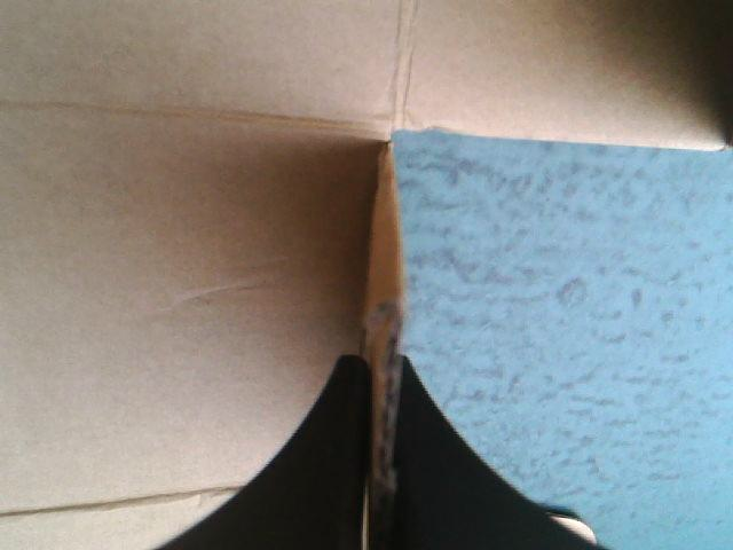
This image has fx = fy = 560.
Question: The box at (173, 253) and the surface at (678, 194): which is further from the camera? Use a full sentence.
Answer: Between the box at (173, 253) and the surface at (678, 194), the object deeper in the scene is the surface at (678, 194).

Question: The surface at (533, 419) and the surface at (184, 93): which is further from the camera? Use a full sentence.
Answer: Between the surface at (533, 419) and the surface at (184, 93), the object deeper in the scene is the surface at (533, 419).

Question: The surface at (348, 352) and the surface at (533, 518): which is further from the camera? Use a full sentence.
Answer: Between the surface at (348, 352) and the surface at (533, 518), the object deeper in the scene is the surface at (348, 352).

Question: Is it more than 3.9 cm from the camera to the surface at (438, 515)? (Y/N)
Answer: Y

Question: How far do you reckon the box at (173, 253) is from the surface at (348, 352)? Use a full sentence.
Answer: The actual distance between the box at (173, 253) and the surface at (348, 352) is close to 5.3 cm.

Question: Estimate depth: the surface at (440, 440). Use a full sentence.
Answer: The camera sees the surface at (440, 440) at a depth of 8.5 cm.

Question: How far from the surface at (440, 440) is the surface at (678, 194)? Use a full sentence.
Answer: From the surface at (678, 194) to the surface at (440, 440) it is 12.6 cm.

Question: How far do you reckon the surface at (184, 93) is from the surface at (533, 518)? Use a full sentence.
Answer: The surface at (533, 518) lies at a distance from the surface at (184, 93) of about 10.1 cm.

